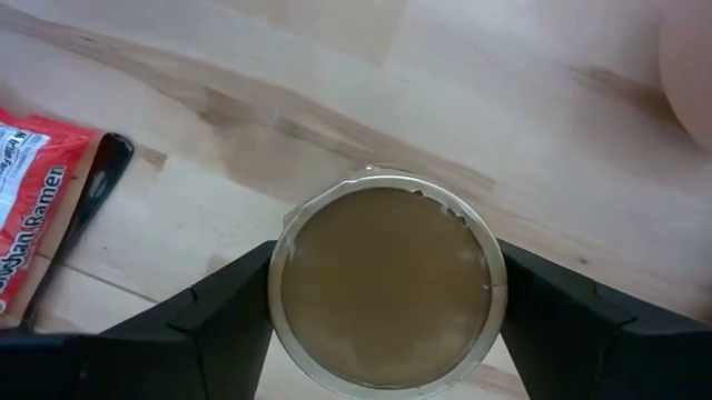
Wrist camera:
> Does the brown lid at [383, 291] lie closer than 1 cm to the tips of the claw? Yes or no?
No.
